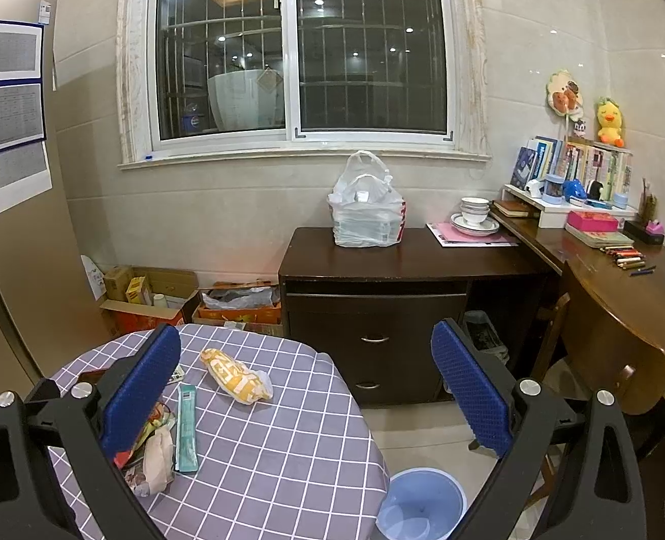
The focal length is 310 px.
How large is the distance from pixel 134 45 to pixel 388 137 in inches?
48.43

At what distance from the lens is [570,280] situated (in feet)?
1.878

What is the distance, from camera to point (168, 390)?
421 mm

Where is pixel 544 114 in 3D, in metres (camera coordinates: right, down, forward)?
(0.933, -0.622, 0.993)

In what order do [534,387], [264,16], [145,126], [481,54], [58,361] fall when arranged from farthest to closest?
[145,126] → [264,16] → [481,54] → [58,361] → [534,387]

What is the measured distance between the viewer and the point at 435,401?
116.1 centimetres

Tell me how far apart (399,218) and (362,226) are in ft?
0.426

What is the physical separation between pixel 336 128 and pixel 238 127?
0.435m

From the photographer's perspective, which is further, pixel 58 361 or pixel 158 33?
pixel 158 33

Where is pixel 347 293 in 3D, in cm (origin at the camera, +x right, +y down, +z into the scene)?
(4.3, 6.8, 91.1)

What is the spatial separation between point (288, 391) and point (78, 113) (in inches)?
63.46

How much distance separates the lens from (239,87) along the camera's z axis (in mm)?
1154

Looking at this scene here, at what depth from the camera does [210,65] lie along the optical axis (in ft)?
3.605

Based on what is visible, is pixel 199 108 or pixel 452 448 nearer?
pixel 452 448

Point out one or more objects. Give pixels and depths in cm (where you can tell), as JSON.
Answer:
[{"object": "wooden desk", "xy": [635, 288]}, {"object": "light blue bin", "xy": [422, 506]}, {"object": "white plastic bag", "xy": [369, 207], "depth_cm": 99.1}, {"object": "dark cabinet", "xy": [381, 303], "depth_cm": 91.0}, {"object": "yellow wrapper", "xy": [236, 377], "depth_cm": 42.0}]

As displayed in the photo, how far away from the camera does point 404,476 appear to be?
2.291 feet

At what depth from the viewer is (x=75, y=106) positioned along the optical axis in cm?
100.4

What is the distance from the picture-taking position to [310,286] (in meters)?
0.923
